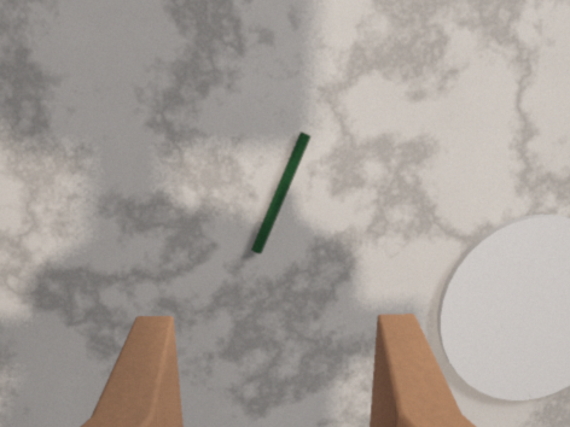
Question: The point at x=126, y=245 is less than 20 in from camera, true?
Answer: Yes

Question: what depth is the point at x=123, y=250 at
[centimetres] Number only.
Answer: 28.6

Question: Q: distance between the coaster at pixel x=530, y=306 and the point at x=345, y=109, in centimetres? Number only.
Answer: 12.0

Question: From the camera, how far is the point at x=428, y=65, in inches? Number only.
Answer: 11.4

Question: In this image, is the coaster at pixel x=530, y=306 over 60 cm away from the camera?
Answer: No

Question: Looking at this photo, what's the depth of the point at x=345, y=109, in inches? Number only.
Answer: 11.3

